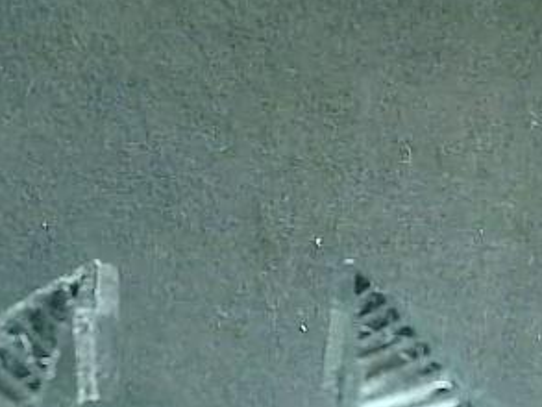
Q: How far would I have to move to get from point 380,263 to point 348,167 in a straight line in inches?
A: 1.2 in
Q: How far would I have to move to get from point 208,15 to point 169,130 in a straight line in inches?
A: 1.4 in
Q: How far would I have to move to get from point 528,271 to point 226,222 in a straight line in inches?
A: 3.5 in
